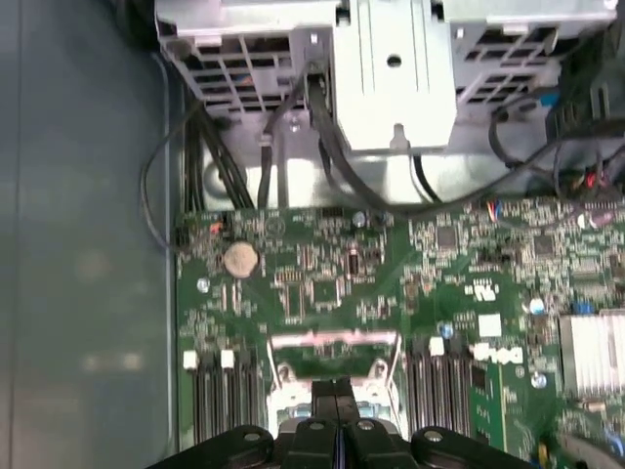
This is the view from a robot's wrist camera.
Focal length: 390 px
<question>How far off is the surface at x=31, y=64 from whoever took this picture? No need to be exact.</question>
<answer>Its depth is about 13 cm.</answer>
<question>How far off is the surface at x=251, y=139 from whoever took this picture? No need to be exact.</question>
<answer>Its depth is about 25 cm.</answer>
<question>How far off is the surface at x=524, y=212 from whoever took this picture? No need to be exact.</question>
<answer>Its depth is about 23 cm.</answer>
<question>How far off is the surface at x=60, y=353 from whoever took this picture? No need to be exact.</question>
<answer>Its depth is about 13 cm.</answer>
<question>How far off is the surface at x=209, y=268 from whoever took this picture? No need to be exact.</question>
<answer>Its depth is about 23 cm.</answer>
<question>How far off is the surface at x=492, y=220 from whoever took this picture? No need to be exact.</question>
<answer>Its depth is about 22 cm.</answer>
